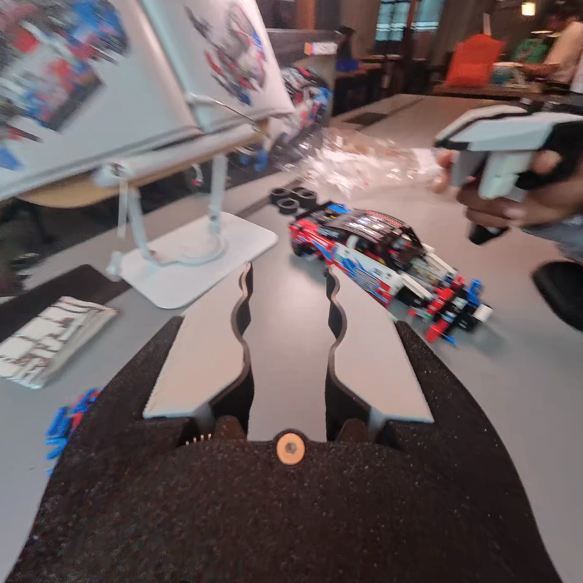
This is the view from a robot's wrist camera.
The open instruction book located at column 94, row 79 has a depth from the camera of 19.7 cm.
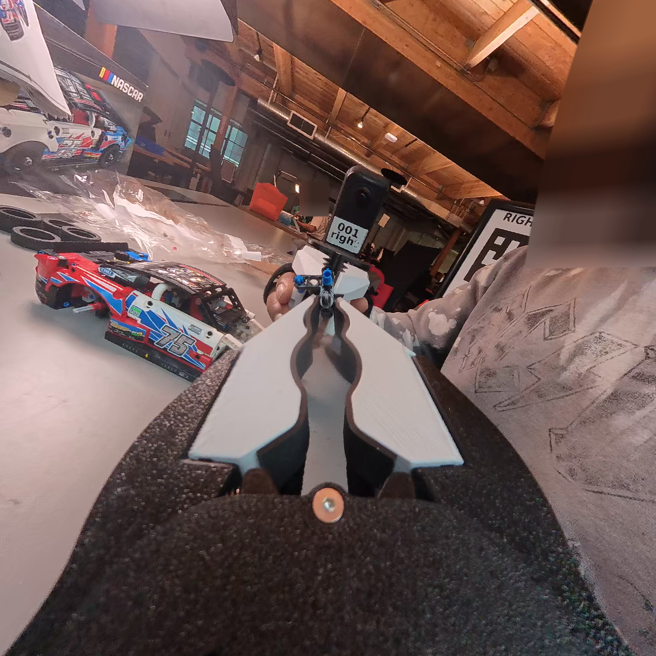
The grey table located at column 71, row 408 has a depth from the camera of 18.8 cm.
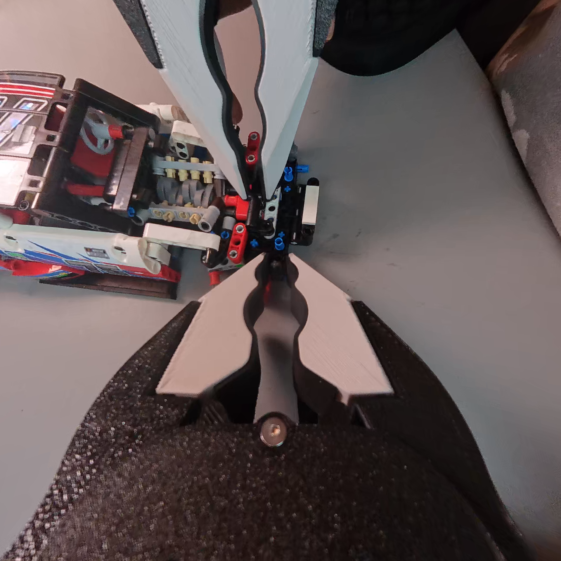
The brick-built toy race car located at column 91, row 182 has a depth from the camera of 12.8 cm.
